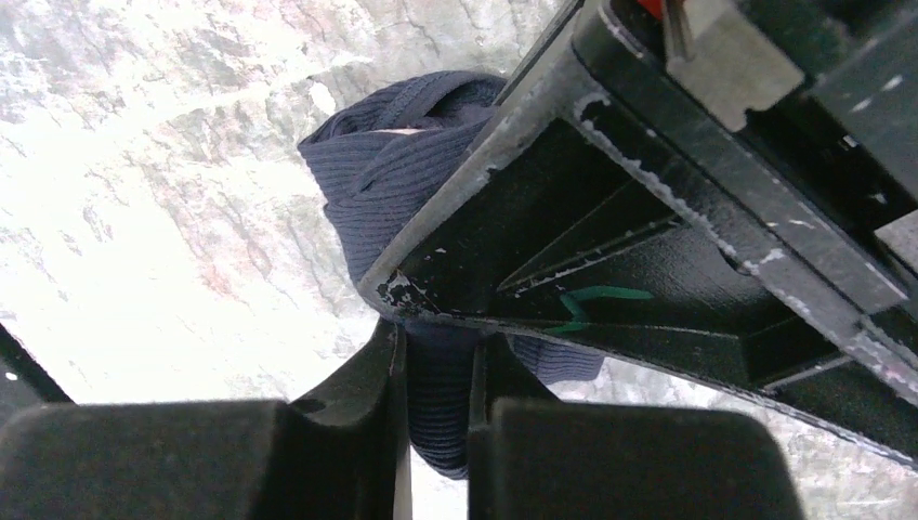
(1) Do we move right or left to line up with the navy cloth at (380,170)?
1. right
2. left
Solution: 2
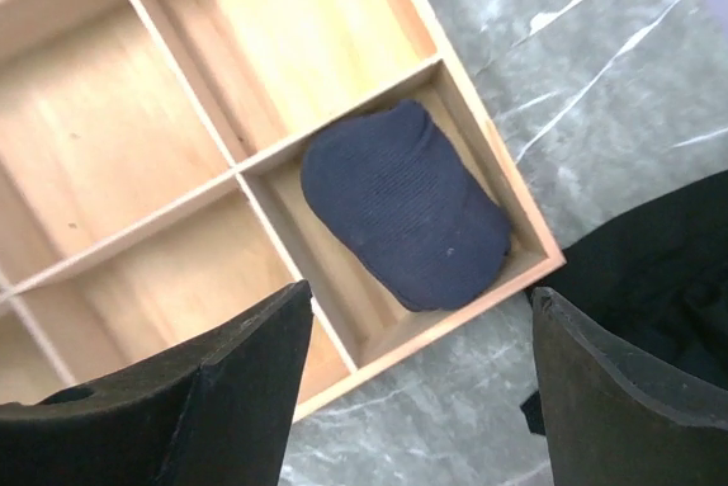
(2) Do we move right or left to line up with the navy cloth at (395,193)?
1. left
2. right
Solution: 1
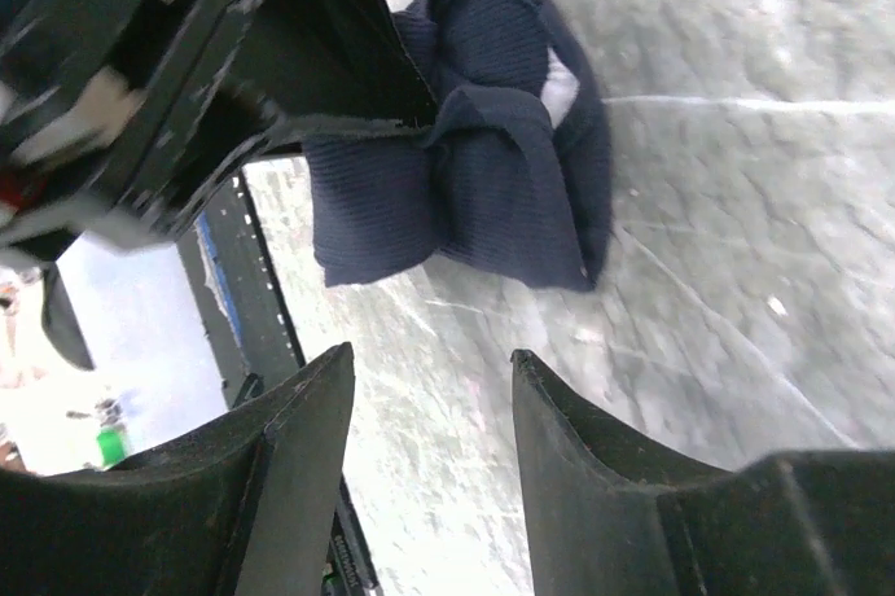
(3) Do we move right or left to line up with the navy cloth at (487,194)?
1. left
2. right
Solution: 2
